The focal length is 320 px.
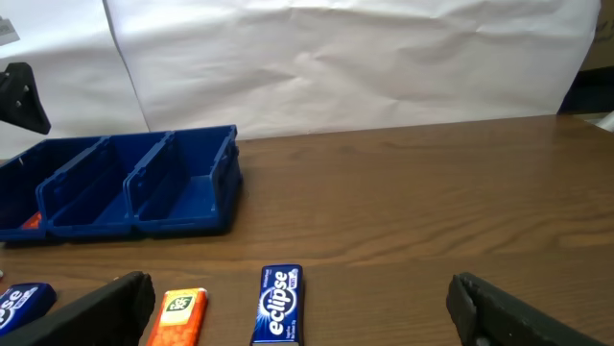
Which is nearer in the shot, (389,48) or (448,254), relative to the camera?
(448,254)

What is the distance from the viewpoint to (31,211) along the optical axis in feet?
1.397

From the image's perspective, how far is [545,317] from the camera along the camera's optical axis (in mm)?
69

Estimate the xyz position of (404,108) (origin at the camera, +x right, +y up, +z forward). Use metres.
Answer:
(0.188, 0.129, 0.596)

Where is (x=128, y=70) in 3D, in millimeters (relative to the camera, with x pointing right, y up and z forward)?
(-305, 181, 538)

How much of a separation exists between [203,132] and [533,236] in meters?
0.439

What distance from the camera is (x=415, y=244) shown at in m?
0.344

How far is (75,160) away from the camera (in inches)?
15.62

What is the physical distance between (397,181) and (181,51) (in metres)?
0.409

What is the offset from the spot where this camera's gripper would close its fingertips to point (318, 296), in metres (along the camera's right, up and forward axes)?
(0.012, -0.082, 0.195)

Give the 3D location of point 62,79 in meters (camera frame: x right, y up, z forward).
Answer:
(-0.423, 0.169, 0.544)

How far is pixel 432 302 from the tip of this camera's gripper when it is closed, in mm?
228

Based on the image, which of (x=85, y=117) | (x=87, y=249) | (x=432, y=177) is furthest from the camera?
(x=85, y=117)

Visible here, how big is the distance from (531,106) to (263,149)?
0.527 metres

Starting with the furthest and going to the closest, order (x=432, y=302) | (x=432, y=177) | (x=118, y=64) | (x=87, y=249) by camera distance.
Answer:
(x=118, y=64), (x=432, y=177), (x=87, y=249), (x=432, y=302)

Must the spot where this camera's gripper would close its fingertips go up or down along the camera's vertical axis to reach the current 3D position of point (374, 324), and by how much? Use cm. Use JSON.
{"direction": "down", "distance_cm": 9.5}

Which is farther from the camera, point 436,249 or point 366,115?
point 366,115

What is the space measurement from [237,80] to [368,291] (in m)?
0.418

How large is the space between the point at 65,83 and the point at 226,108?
0.923ft

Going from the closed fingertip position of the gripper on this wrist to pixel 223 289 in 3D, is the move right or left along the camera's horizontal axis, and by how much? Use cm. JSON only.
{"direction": "left", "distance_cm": 8.1}

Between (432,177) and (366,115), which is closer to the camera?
(432,177)

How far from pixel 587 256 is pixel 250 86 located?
0.512m

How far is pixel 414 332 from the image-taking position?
257mm

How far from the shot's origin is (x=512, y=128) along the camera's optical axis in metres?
0.584

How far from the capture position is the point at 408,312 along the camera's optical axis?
273 mm

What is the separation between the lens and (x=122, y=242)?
1.243ft

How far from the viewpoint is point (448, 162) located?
489mm
